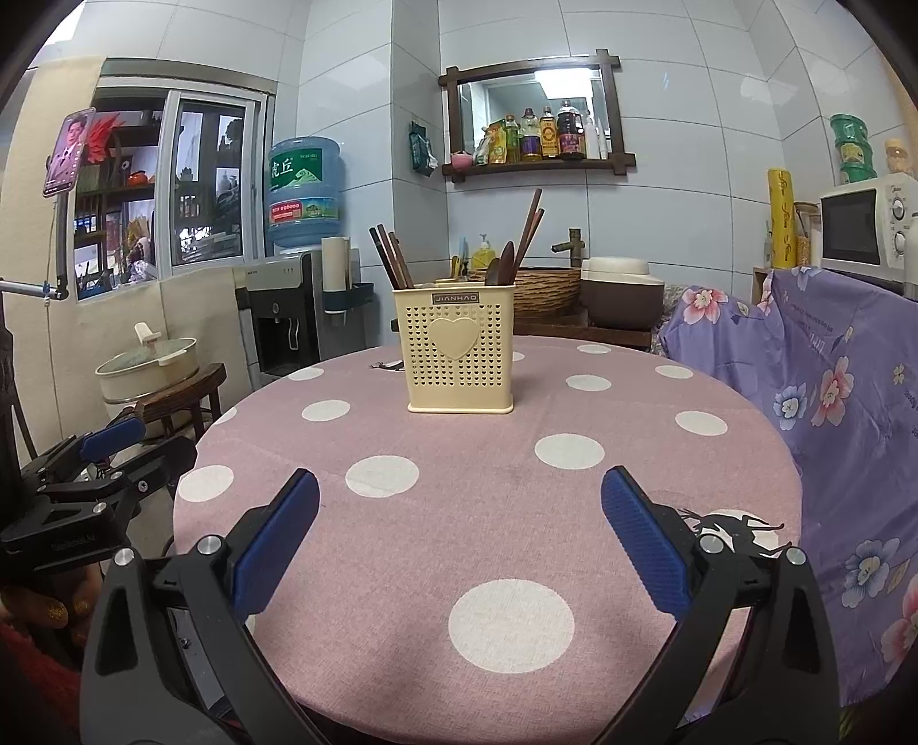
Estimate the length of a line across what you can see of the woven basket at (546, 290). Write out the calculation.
Physical span ≈ 13.6 cm
Opposite edges: (547, 267), (547, 314)
Span in the image = 314 − 267 = 47 px
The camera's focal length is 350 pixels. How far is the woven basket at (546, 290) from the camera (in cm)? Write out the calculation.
Depth = focal length × physical span ÷ span in the image = 350 × 13.6 ÷ 47 = 101.3 cm
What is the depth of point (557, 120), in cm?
103.1
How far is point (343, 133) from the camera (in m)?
1.04
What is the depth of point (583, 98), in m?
1.03
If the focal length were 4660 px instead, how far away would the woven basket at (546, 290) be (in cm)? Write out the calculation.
Depth = focal length × physical span ÷ span in the image = 4660 × 13.6 ÷ 47 = 1348.4 cm
